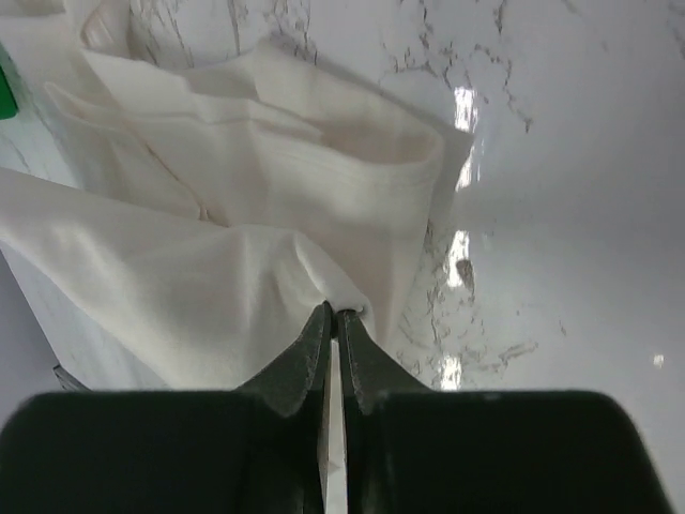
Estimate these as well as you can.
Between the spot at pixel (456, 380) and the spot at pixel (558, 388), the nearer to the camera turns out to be the spot at pixel (558, 388).
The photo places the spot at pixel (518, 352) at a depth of 17.3 cm.
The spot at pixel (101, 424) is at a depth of 3.3 cm.
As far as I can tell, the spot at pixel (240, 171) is 21.0 cm from the camera.
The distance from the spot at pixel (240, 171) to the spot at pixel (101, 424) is 18.9 cm.
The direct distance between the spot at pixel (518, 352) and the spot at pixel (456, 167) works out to 8.1 cm.
